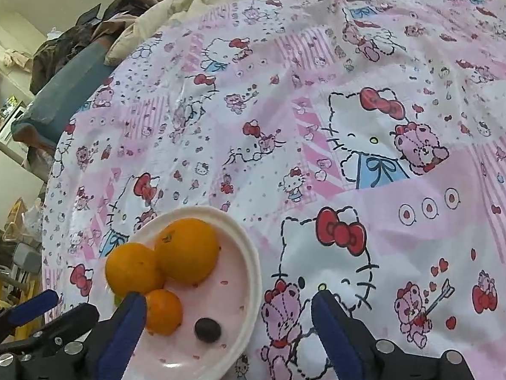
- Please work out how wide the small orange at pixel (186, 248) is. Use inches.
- 2.3 in
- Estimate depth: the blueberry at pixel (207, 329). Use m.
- 0.212 m
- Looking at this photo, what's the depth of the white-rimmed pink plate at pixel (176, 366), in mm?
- 219 mm
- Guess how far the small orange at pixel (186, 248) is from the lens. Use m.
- 0.228 m
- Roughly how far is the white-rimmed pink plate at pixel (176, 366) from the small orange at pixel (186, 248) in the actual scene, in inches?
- 4.5 in
